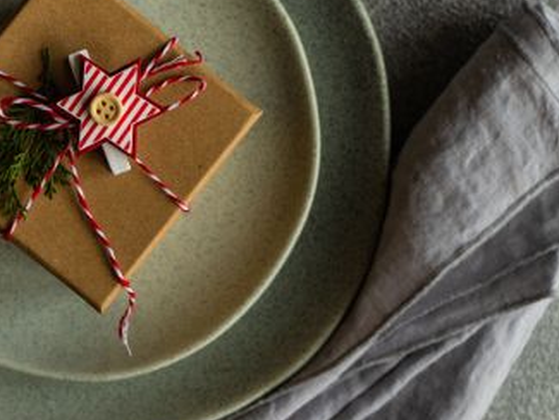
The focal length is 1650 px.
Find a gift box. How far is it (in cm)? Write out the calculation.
Position in the image: (107, 191)
Edges: (18, 12), (148, 253)
Apparent size = √((148 - 18)² + (253 - 12)²) = 274 px
Real size ≈ 11.2 cm
Depth = focal length × real size / apparent size = 1650 × 11.2 / 274 = 67.4 cm
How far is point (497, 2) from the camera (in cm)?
77.3
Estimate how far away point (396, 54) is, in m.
0.762
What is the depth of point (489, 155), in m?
0.720
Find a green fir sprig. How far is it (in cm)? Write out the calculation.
Position in the image: (26, 152)
Edges: (7, 217), (49, 50)
Apparent size = √((49 - 7)² + (217 - 50)²) = 172 px
Real size ≈ 6.9 cm
Depth = focal length × real size / apparent size = 1650 × 6.9 / 172 = 66.2 cm
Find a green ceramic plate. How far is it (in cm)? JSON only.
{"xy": [221, 358], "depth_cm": 72.6}
